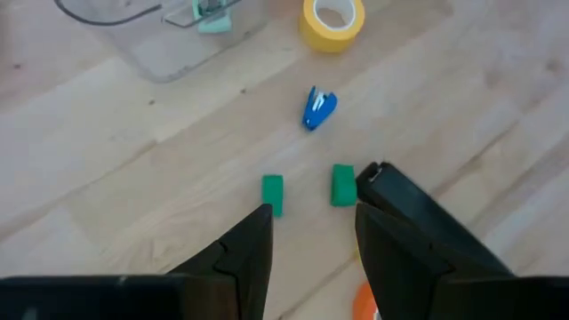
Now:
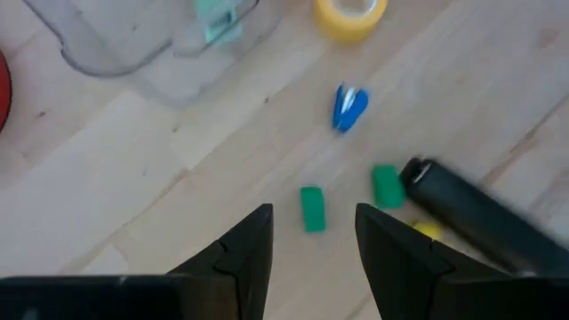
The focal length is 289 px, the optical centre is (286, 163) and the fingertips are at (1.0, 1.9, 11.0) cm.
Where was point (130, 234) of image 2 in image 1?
[84, 198]
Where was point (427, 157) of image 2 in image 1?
[384, 161]
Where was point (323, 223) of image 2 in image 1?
[280, 210]
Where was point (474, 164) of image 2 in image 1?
[426, 174]
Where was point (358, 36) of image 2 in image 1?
[336, 47]
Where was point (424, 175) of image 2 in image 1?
[378, 175]
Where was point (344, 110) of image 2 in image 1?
[314, 111]
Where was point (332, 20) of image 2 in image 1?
[313, 27]
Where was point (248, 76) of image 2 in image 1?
[230, 65]
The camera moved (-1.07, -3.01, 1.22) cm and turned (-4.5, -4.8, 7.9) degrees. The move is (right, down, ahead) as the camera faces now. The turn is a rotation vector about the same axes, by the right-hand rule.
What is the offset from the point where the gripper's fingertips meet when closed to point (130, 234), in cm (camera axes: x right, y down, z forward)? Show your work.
Same point in image 1: (84, 198)
Lens distortion: small
Corrected for the turn = (84, 198) rotated by (4.5, 4.8, -7.9) degrees = (124, 198)
Shift in y = 198 - 234 = -36 px
Pixels from centre = 198 - 163 = 35 px
Depth = (focal length * move down - pixels from centre * move ahead) / shift = (289 * (-3.01) - 35 * 1.22) / (-36) = (-869.89 - 42.7) / (-36) = -912.59 / (-36) = 25.3 cm
Right of the camera ≈ -13.8 cm
Down from the camera ≈ 6.3 cm
From the fingertips = (right, down, depth) - fingertips = (-13.8, 6.3, 25.3) - (1.0, 1.9, 11.0) = (-14.8, 4.4, 14.3) cm
Between the fingers? no
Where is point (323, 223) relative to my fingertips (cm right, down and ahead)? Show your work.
Same point in image 1: (280, 210)
Lens distortion: small
Corrected for the turn = (280, 210) rotated by (4.5, 4.8, -7.9) degrees = (309, 186)
Shift in y = 186 - 223 = -37 px
Pixels from centre = 186 - 163 = 23 px
Depth = (focal length * move down - pixels from centre * move ahead) / shift = (289 * (-3.01) - 23 * 1.22) / (-37) = (-869.89 - 28.06) / (-37) = -897.95 / (-37) = 24.3 cm
Right of the camera = (x - centre x) * depth / focal length = (323 - 286) * 24.3 / 289 = 3.1 cm
Down from the camera = (y - centre y) * depth / focal length = (223 - 163) * 24.3 / 289 = 5.0 cm
From the fingertips = (right, down, depth) - fingertips = (3.1, 5.0, 24.3) - (1.0, 1.9, 11.0) = (2.1, 3.1, 13.3) cm
Between the fingers? no
